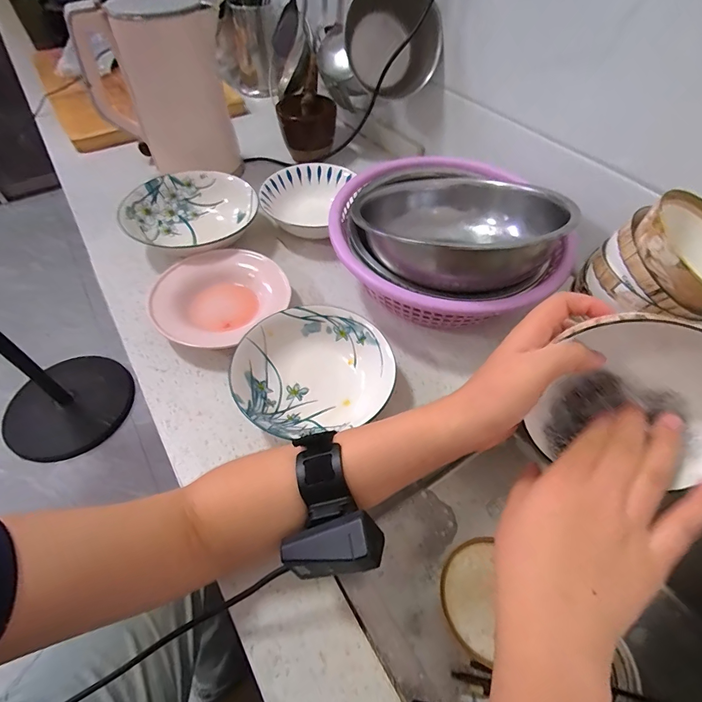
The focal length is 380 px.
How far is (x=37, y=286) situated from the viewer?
148.7 centimetres

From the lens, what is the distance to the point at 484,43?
53.5 cm

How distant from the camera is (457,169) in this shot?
55.1cm

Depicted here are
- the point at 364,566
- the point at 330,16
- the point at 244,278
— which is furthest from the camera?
the point at 330,16

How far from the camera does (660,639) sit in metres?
0.471

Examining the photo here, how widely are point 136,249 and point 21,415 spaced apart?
35.98 inches

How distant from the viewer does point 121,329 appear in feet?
1.590

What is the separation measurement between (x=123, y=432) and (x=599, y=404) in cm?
129.5

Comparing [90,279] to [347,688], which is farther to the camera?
[90,279]

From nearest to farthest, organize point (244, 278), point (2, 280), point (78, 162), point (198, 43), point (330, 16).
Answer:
point (244, 278), point (198, 43), point (330, 16), point (78, 162), point (2, 280)

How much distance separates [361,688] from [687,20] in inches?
30.99

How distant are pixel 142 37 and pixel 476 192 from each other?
0.535 m

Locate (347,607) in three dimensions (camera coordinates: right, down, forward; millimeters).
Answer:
(-3, 218, 322)

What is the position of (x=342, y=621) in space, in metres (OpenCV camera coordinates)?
(-0.007, 0.226, 0.317)

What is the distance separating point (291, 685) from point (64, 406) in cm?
120.1

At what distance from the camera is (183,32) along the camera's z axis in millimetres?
559

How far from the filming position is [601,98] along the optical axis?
20.82 inches

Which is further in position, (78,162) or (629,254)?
(78,162)

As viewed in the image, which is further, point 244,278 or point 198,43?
point 198,43

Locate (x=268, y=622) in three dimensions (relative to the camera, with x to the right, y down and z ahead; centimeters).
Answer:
(-6.8, 22.5, 31.3)

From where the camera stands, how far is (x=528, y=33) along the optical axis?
508 mm

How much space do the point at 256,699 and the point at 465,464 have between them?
615mm

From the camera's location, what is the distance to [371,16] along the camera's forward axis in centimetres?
59.4
